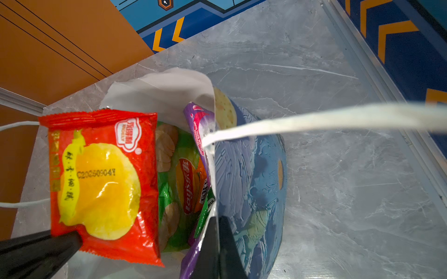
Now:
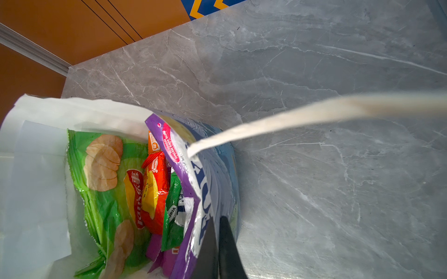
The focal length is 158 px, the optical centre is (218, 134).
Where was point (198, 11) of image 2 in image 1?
[159, 46]
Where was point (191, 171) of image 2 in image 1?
moved
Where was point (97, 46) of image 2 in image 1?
[70, 85]
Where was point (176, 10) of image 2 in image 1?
[140, 47]
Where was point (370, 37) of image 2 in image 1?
[291, 54]
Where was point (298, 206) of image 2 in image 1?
hidden
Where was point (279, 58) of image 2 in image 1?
[227, 77]
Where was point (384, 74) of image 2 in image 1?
[304, 81]
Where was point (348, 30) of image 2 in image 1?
[276, 50]
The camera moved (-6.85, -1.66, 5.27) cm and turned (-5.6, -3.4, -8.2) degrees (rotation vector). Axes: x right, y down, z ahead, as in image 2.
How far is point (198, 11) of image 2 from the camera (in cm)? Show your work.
Same point in image 1: (159, 46)
Lens distortion: small, but non-square pixels can throw off triangulation
Depth ≈ 49.8 cm
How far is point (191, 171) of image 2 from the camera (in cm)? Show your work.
Same point in image 1: it moved, so can't triangulate
Depth ≈ 11.6 cm
